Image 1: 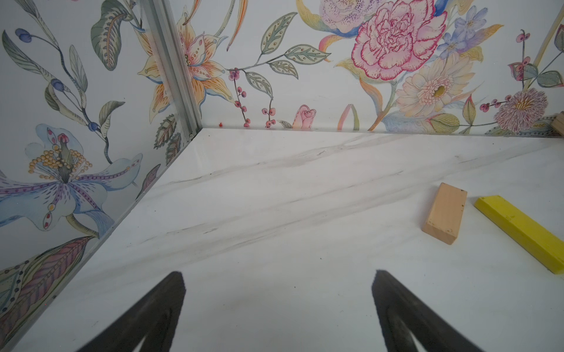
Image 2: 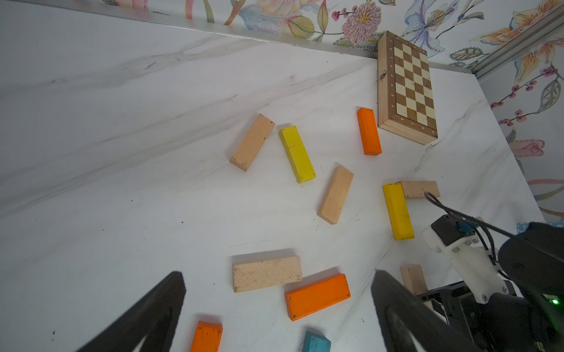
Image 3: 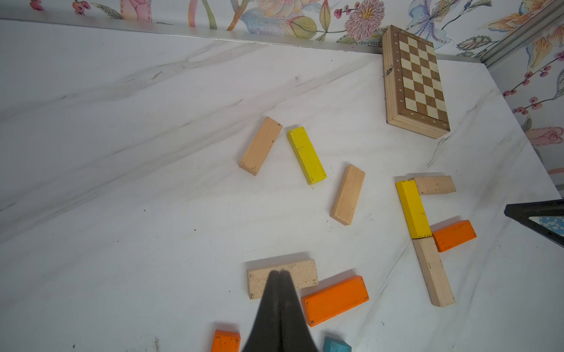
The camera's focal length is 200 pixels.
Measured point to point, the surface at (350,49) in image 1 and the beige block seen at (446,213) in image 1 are 31.7 centimetres apart.
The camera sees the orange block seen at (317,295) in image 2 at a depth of 25.9 centimetres.
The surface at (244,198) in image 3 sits 28.0 centimetres from the camera.
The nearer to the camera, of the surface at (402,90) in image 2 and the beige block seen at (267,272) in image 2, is the beige block seen at (267,272) in image 2.
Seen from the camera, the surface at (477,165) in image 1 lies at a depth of 32.5 centimetres.
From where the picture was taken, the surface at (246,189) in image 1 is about 29.7 centimetres away.
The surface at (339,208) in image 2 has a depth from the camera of 30.6 centimetres.
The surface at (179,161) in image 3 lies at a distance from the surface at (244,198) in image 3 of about 10.1 centimetres.
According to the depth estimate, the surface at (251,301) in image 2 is 24.8 centimetres from the camera.
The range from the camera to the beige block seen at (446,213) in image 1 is 23.3 centimetres.
